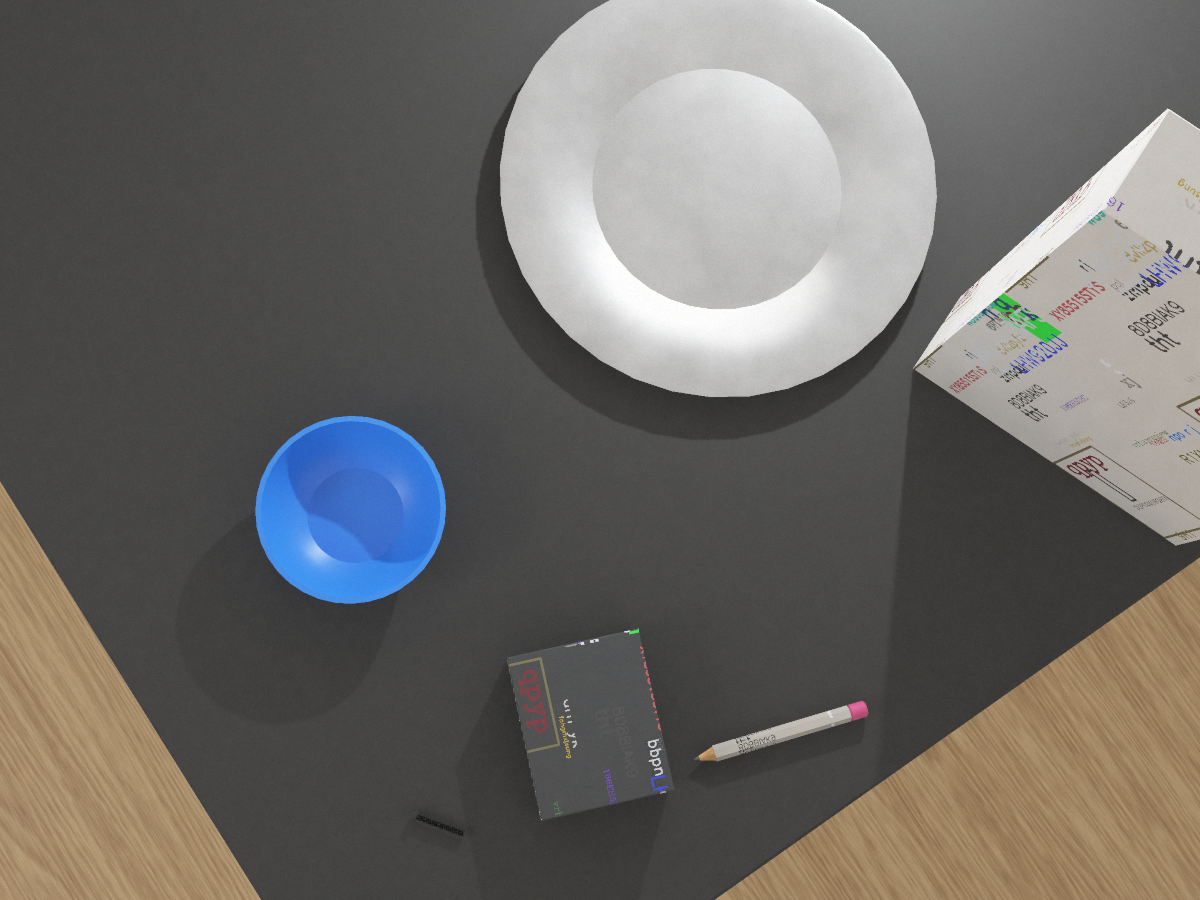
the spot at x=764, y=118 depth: 38.8 inches.
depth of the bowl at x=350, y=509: 36.7 inches.
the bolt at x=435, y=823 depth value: 35.7 inches.
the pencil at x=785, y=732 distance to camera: 36.3 inches.
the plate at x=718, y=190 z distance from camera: 38.5 inches.
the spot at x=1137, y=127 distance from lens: 39.5 inches.
